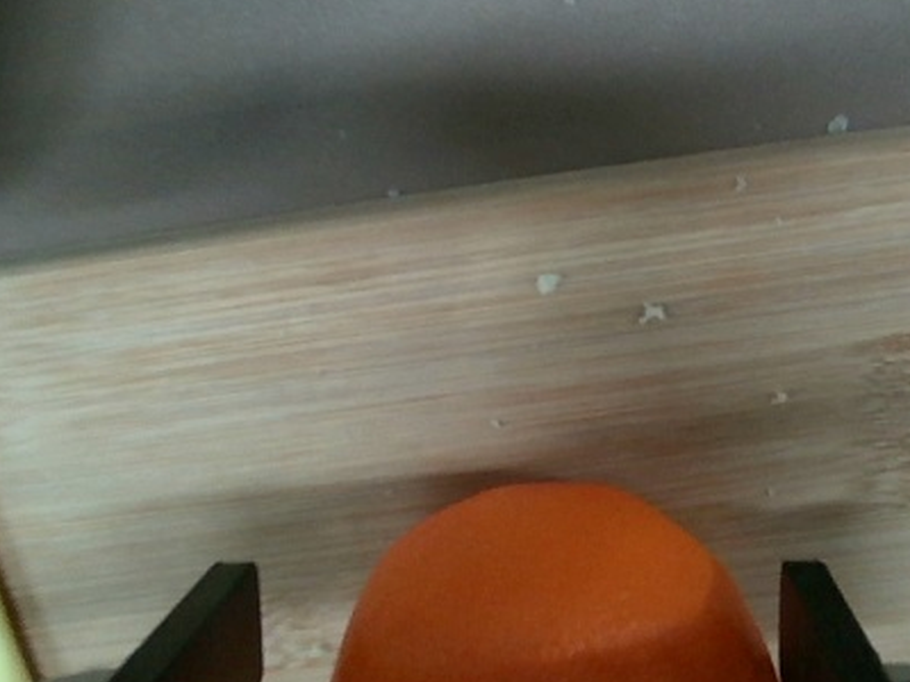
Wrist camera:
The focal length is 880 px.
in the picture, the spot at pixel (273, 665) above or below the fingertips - below
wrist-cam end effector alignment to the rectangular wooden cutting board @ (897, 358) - right: 6.8 cm; up: 4.2 cm
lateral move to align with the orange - right: 0.6 cm
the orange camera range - 12.5 cm
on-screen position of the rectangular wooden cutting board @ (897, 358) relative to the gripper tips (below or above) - above
